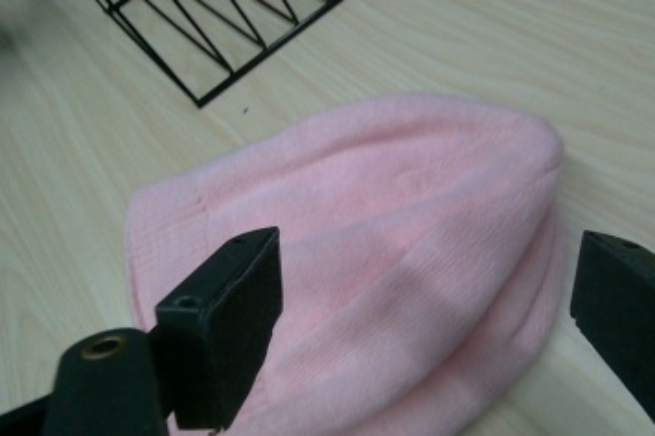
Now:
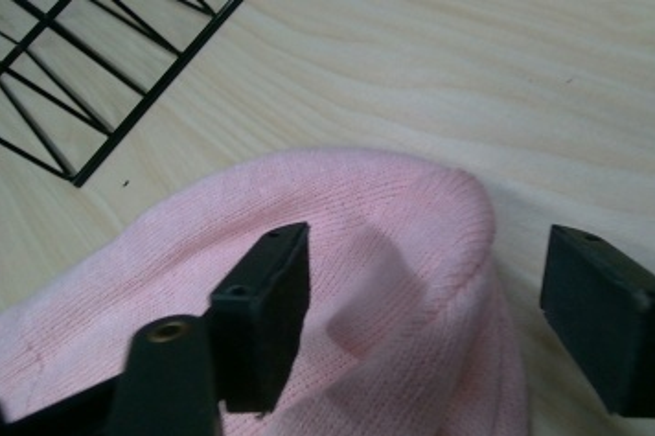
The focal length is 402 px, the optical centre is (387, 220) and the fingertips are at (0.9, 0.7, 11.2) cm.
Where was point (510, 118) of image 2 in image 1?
[559, 105]
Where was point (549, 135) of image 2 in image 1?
[586, 119]
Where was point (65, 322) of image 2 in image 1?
[230, 186]
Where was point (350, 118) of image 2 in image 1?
[441, 88]
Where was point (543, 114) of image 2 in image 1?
[583, 106]
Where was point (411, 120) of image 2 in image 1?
[488, 96]
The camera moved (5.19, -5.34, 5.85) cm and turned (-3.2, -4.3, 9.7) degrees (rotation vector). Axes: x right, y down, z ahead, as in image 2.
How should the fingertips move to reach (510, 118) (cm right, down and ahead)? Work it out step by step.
In image 1: (559, 105)
Lens distortion: small
With the camera's turn undone = (559, 105) rotated by (3.2, 4.3, -9.7) degrees = (574, 44)
Shift in y = 44 - 118 = -74 px
Pixels from centre = 44 - 220 = -176 px
Depth = (focal length × move down - pixels from centre × move ahead) / shift = (402 × (-5.34) - (-176) × 5.85) / (-74) = (-2146.68 - (-1029.6)) / (-74) = -1117.08 / (-74) = 15.1 cm
Right of the camera = (x - centre x) × depth / focal length = (510 - 387) × 15.1 / 402 = 4.6 cm
Down from the camera = (y - centre y) × depth / focal length = (118 - 220) × 15.1 / 402 = -3.8 cm
From the fingertips = (right, down, depth) - fingertips = (4.6, -3.8, 15.1) - (0.9, 0.7, 11.2) = (3.7, -4.5, 3.9) cm
Would the fingertips close on that exact spot? no
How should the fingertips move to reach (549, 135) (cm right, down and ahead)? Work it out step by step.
In image 1: (586, 119)
Lens distortion: small
With the camera's turn undone = (586, 119) rotated by (3.2, 4.3, -9.7) degrees = (606, 53)
Shift in y = 53 - 135 = -82 px
Pixels from centre = 53 - 220 = -167 px
Depth = (focal length × move down - pixels from centre × move ahead) / shift = (402 × (-5.34) - (-167) × 5.85) / (-82) = (-2146.68 - (-976.95)) / (-82) = -1169.73 / (-82) = 14.3 cm
Right of the camera = (x - centre x) × depth / focal length = (549 - 387) × 14.3 / 402 = 5.8 cm
Down from the camera = (y - centre y) × depth / focal length = (135 - 220) × 14.3 / 402 = -3.0 cm
From the fingertips = (right, down, depth) - fingertips = (5.8, -3.0, 14.3) - (0.9, 0.7, 11.2) = (4.9, -3.7, 3.1) cm
Would the fingertips close on that exact spot? no
